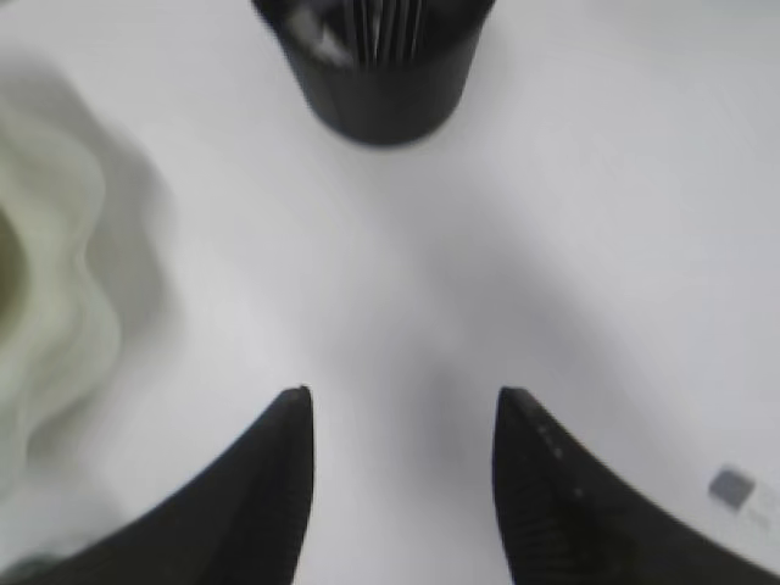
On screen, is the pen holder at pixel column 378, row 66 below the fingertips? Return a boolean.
false
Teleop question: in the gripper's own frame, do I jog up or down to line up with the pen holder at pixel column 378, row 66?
up
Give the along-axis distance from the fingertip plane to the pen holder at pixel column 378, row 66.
0.120 m
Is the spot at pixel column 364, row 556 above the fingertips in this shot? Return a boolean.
false
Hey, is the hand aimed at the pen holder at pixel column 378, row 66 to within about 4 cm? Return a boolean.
false
